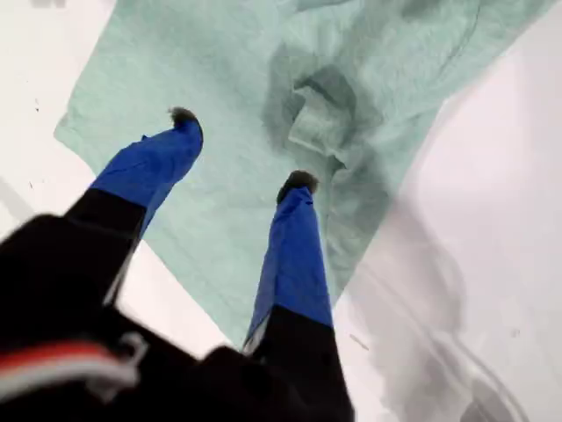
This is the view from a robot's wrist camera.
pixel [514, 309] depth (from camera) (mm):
264
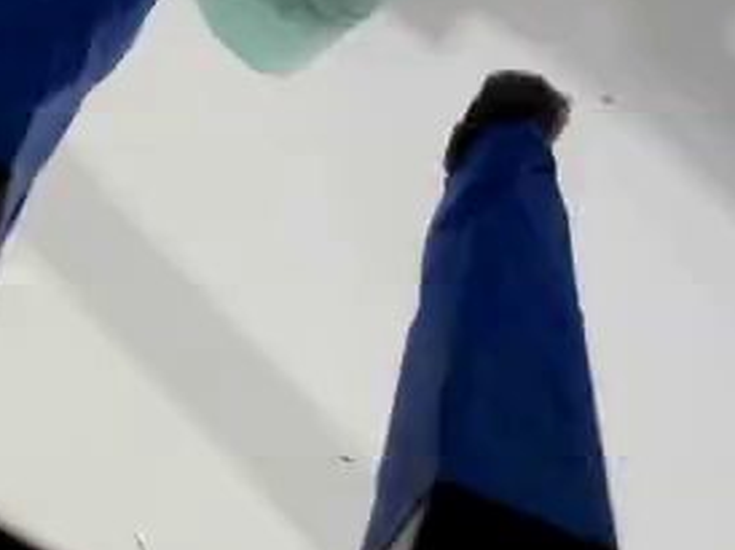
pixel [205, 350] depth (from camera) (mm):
238
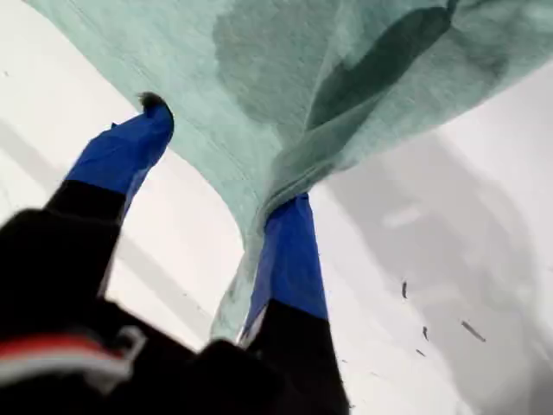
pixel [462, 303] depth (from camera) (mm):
228
